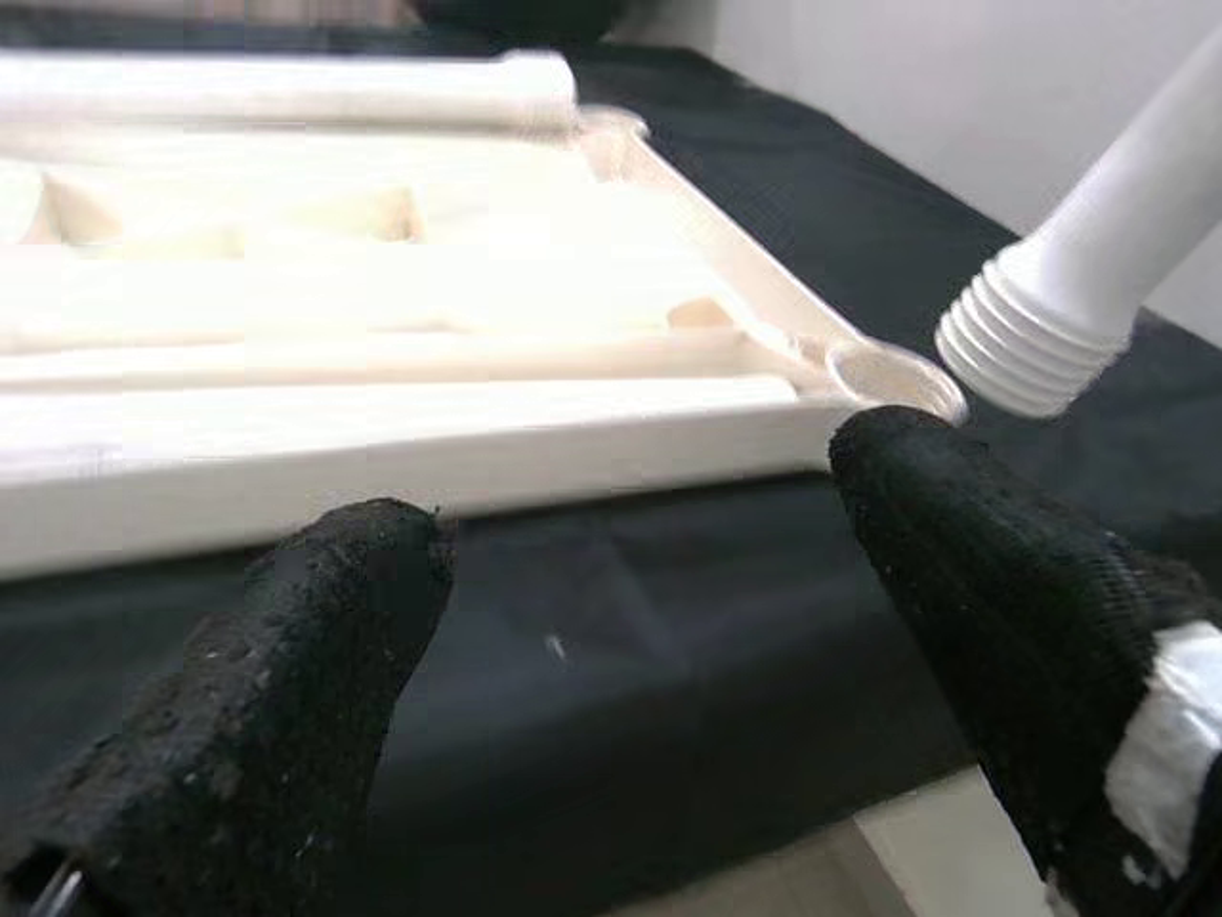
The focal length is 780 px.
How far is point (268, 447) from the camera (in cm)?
21.7
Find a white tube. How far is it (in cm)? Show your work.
Position in the image: (1041, 323)
Edges: (1075, 189), (1164, 276)
Span in pixels = √((1164 − 1075)² + (276 − 189)²) = 124 px
Real span ≈ 3.3 cm
Distance from the camera = focal length × real span ÷ span in pixels = 780 × 3.3 ÷ 124 = 20.8 cm
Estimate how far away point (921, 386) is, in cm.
30.7
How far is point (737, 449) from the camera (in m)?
0.284
